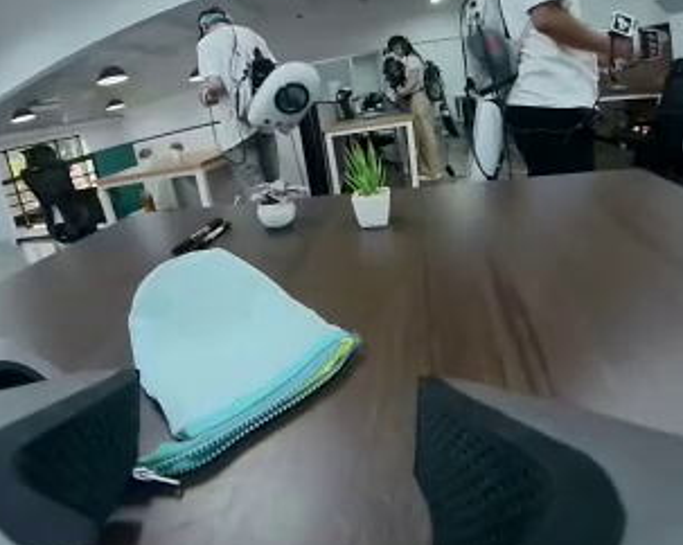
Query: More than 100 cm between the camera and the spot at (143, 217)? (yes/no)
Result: no
